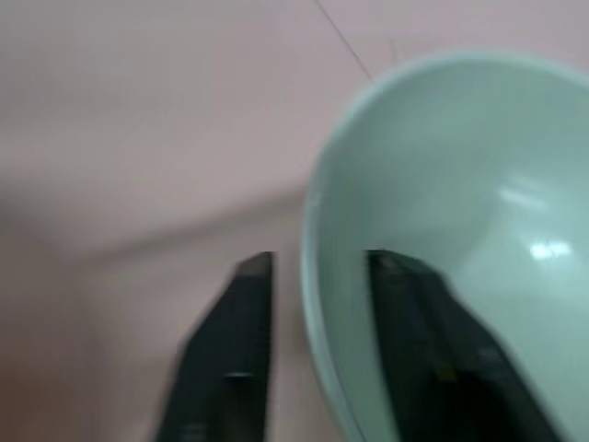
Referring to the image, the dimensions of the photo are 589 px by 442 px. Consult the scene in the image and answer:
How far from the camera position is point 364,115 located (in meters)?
0.091

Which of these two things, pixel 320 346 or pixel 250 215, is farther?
pixel 250 215

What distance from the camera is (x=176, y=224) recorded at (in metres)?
0.132

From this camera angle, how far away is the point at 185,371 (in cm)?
6.2

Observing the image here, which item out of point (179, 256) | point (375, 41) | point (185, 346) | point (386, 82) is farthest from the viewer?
point (375, 41)

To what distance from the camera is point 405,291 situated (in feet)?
0.243

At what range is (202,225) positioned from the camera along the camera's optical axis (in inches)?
5.27

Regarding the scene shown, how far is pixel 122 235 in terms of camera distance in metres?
0.126

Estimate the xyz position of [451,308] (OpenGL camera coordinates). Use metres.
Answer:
(0.031, -0.017, -0.069)

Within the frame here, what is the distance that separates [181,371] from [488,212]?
11.7cm

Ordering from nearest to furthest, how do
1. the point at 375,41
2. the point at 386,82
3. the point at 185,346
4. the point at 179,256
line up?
1. the point at 185,346
2. the point at 386,82
3. the point at 179,256
4. the point at 375,41

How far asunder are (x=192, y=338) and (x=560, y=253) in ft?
0.440

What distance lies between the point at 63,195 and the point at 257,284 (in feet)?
0.301

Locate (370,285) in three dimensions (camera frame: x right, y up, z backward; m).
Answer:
(0.019, -0.015, -0.086)

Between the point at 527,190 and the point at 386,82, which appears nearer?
the point at 386,82

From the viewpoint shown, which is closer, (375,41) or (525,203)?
(525,203)

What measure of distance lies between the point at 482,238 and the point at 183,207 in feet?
0.360

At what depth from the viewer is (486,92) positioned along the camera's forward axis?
10.8 cm

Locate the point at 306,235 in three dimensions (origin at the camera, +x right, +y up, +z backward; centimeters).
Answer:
(0.4, -0.3, -8.5)

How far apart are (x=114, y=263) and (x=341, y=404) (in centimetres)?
8.7

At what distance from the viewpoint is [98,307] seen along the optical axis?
0.113 m

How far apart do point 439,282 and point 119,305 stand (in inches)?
3.74

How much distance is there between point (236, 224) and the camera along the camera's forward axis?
0.136m
